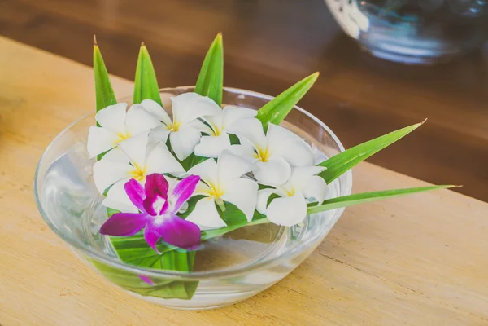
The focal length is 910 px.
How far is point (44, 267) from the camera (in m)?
0.743
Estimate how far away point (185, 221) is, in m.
0.669
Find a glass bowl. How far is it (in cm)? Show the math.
Pixel: (217, 255)
Endpoints: (39, 209), (324, 233)
Apparent span = sqrt((324 - 39)^2 + (233 - 209)^2) = 286 px
Physical span ≈ 22.7 cm
Distance = focal length * physical span / apparent span = 910 * 22.7 / 286 = 72.2 cm
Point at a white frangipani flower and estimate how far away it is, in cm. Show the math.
Pixel: (132, 167)
Endpoints: (95, 185), (167, 149)
Apparent span = sqrt((167 - 95)^2 + (185 - 149)^2) = 80 px
Physical span ≈ 6.0 cm
Distance = focal length * physical span / apparent span = 910 * 6.0 / 80 = 68.2 cm
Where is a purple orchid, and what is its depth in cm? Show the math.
Pixel: (157, 213)
Endpoints: (103, 223), (195, 224)
Apparent span = sqrt((195 - 103)^2 + (224 - 223)^2) = 92 px
Physical span ≈ 6.8 cm
Distance = focal length * physical span / apparent span = 910 * 6.8 / 92 = 67.3 cm
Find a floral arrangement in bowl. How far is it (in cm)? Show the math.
Pixel: (198, 184)
Endpoints: (35, 187), (442, 187)
Apparent span = 442 - 35 = 407 px
Physical span ≈ 31.2 cm
Distance = focal length * physical span / apparent span = 910 * 31.2 / 407 = 69.8 cm
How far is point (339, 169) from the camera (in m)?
0.709
